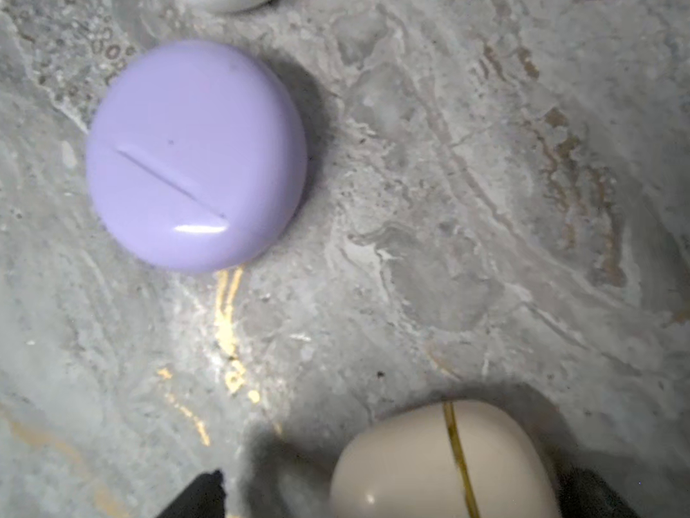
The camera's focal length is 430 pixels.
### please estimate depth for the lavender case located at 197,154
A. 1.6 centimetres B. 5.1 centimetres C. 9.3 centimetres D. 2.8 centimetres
C.

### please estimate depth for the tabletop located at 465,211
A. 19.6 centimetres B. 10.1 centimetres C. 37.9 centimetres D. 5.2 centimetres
B.

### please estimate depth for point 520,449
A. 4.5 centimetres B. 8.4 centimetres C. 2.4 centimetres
B.

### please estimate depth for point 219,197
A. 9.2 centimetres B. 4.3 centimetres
A.

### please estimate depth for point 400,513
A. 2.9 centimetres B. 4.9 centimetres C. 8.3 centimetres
C.

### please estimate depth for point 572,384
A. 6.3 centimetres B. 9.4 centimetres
B.

